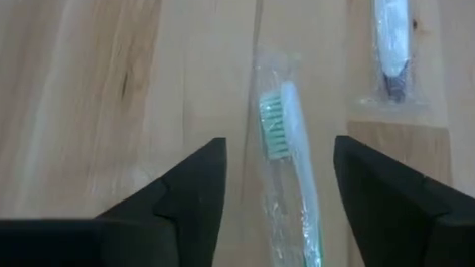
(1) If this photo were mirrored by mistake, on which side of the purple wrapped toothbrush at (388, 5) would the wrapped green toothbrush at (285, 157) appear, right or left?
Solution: right
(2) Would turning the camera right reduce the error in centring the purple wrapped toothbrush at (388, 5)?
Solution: yes
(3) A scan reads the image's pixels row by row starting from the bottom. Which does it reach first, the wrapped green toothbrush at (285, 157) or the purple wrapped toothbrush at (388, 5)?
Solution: the wrapped green toothbrush
